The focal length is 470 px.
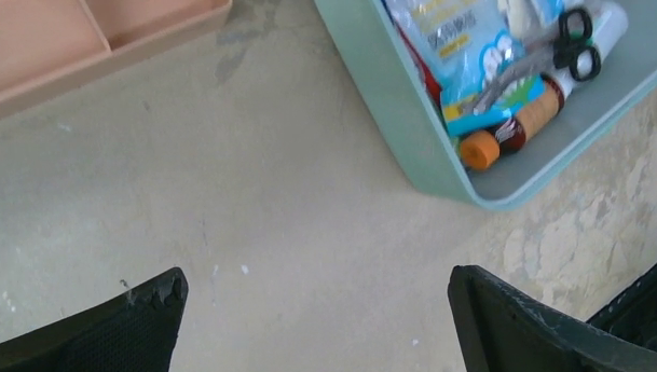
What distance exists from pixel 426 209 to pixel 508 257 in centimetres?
10.2

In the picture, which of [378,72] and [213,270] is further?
[213,270]

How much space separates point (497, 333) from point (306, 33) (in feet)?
0.991

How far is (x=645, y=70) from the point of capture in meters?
0.344

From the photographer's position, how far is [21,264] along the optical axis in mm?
308

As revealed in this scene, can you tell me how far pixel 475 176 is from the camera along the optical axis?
346 mm

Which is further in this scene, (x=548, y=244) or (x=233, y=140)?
(x=548, y=244)

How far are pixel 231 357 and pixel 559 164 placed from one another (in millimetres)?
276

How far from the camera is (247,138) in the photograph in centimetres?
35.4

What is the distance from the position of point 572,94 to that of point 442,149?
148mm

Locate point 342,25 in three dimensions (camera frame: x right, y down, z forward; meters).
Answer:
(0.010, -0.110, 0.320)

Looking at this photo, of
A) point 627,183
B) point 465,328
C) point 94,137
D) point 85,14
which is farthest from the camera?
point 627,183

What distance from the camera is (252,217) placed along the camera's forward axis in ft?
1.167

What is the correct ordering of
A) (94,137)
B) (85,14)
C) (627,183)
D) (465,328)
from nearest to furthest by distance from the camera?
(465,328) → (85,14) → (94,137) → (627,183)

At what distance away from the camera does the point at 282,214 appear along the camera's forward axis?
0.362 m

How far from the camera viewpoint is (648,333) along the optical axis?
475 millimetres

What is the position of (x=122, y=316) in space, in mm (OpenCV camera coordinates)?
(-48, 30, 108)

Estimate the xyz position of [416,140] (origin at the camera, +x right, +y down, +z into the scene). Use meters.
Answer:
(0.063, -0.032, 0.326)

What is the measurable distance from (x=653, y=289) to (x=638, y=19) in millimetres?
296

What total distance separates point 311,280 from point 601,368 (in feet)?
1.017

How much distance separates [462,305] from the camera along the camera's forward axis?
0.474ft

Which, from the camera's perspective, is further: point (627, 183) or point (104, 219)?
point (627, 183)

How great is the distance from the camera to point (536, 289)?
0.444m
